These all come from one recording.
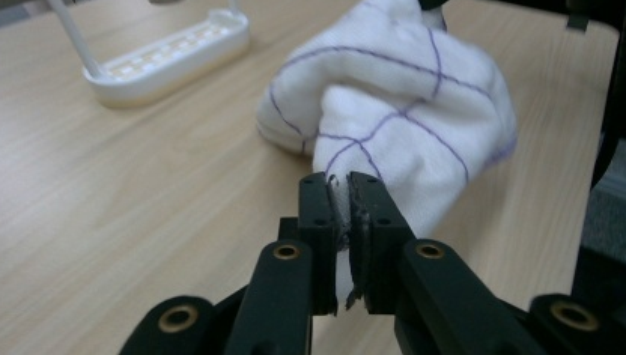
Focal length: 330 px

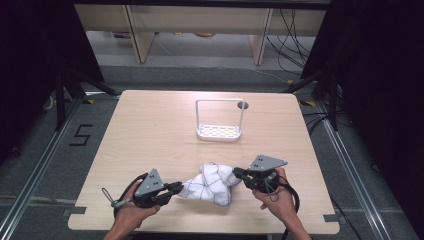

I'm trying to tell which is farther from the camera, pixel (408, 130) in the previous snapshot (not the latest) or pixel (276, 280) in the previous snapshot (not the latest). It's pixel (408, 130) in the previous snapshot (not the latest).
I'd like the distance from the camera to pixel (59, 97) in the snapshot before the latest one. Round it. Depth: 29 centimetres.
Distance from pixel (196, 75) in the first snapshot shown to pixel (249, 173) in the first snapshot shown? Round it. Looks like 14 centimetres.
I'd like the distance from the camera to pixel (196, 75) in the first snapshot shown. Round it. Depth: 30 centimetres.
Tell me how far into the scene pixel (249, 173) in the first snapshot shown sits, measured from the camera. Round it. About 23 centimetres from the camera.
